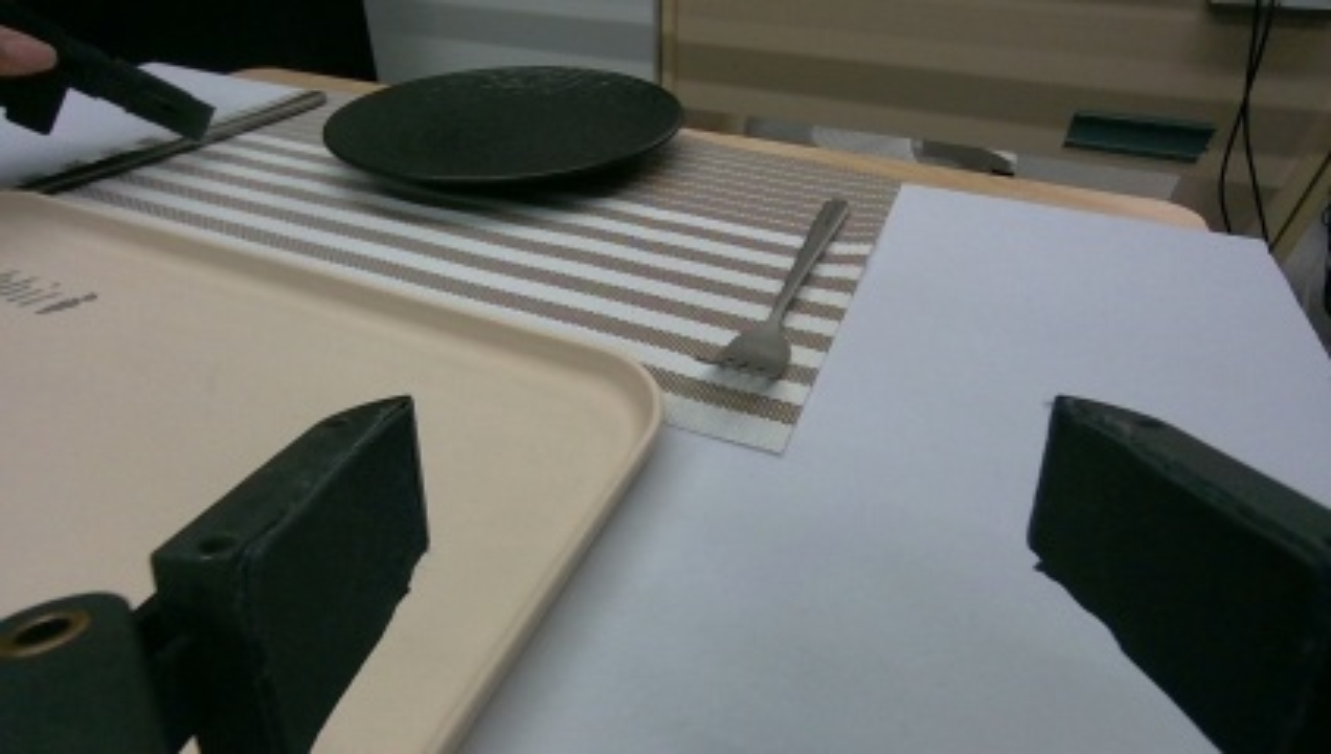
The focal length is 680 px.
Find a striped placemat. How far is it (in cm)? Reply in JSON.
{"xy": [635, 259], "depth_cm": 30.9}
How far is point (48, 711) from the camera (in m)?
0.047
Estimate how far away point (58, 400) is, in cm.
22.5
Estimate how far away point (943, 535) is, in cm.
18.8
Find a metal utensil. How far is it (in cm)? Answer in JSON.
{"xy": [754, 353], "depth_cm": 25.1}
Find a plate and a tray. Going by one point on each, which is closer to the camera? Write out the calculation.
Plate: at (491, 127), depth ≈ 42.4 cm
Tray: at (202, 347), depth ≈ 25.0 cm
Comparison: 25.0 < 42.4
Closer to the camera: tray
